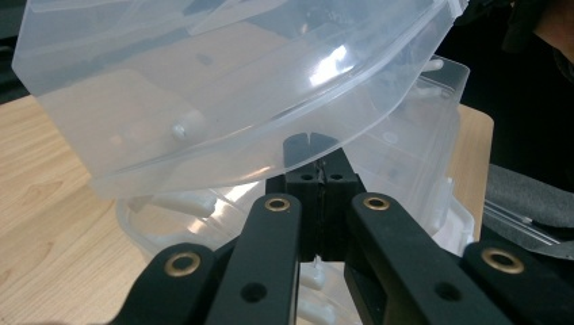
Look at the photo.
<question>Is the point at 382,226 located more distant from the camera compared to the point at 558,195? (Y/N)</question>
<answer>N</answer>
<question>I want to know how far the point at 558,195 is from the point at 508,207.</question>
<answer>about 31.7 cm</answer>
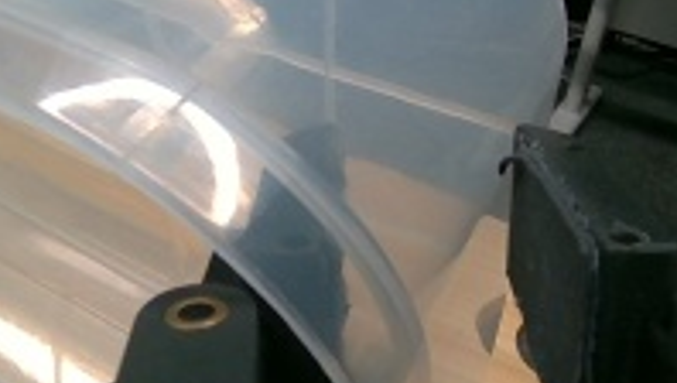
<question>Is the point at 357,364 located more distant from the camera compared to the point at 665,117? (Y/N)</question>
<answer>N</answer>
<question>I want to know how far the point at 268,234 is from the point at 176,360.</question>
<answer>about 1.8 cm</answer>
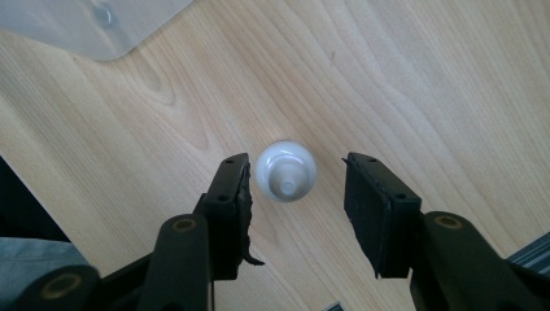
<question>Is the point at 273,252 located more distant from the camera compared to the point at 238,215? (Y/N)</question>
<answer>Y</answer>
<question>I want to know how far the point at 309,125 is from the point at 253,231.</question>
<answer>about 8.1 cm</answer>
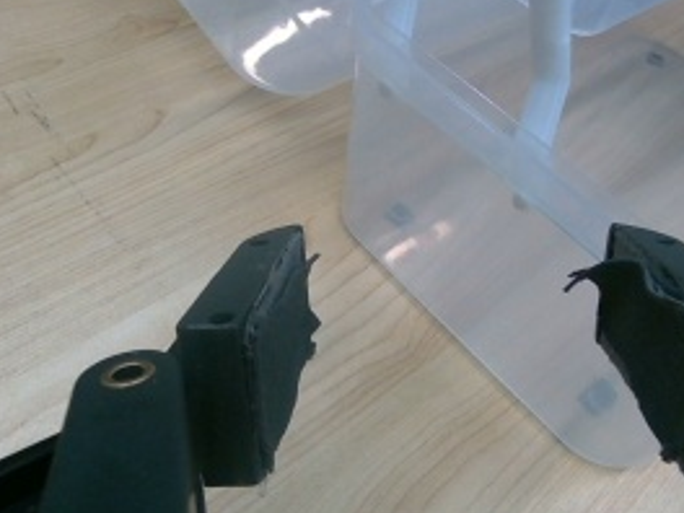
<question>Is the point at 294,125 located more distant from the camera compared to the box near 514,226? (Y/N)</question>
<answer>Y</answer>
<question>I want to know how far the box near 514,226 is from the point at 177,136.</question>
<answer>about 17.6 cm</answer>
